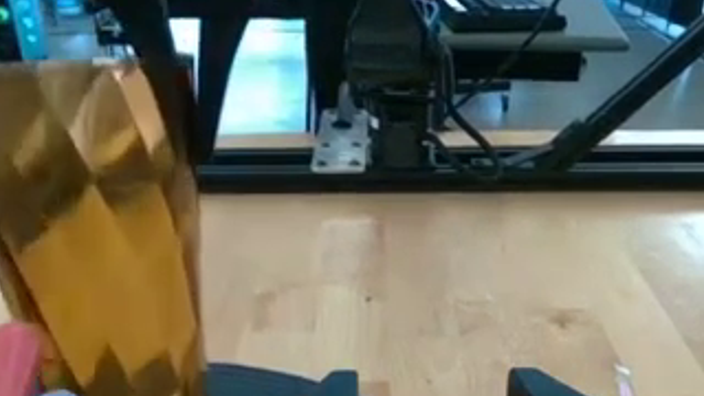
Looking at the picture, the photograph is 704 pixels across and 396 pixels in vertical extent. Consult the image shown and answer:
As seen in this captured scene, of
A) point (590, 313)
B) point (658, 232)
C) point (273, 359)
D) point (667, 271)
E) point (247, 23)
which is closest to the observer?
point (247, 23)

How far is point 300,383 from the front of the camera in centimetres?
40.0

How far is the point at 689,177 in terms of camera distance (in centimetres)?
65.8

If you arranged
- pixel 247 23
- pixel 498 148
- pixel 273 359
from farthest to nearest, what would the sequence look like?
pixel 498 148, pixel 273 359, pixel 247 23

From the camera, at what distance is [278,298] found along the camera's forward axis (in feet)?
1.629

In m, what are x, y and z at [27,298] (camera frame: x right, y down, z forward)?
(-0.114, 0.035, 0.248)

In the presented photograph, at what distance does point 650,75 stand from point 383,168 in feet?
0.811

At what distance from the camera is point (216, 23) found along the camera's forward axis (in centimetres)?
25.4

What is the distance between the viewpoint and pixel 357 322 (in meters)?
0.467

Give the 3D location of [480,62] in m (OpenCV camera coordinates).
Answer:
(0.172, -0.178, 0.970)

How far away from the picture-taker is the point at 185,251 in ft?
0.890

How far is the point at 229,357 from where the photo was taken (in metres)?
0.434

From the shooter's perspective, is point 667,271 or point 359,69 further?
point 359,69

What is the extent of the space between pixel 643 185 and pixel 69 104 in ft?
1.839

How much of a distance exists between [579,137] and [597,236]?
0.398ft

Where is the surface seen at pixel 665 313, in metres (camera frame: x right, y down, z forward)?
(0.210, 0.077, 0.467)

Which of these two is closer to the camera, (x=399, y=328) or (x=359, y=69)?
(x=399, y=328)

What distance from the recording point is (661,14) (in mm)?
5021

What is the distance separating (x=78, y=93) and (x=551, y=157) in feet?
1.682

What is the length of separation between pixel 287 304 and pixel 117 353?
233 millimetres

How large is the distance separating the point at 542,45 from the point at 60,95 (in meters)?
0.834

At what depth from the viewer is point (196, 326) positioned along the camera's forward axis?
287 mm

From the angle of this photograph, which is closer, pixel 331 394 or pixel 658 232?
pixel 331 394
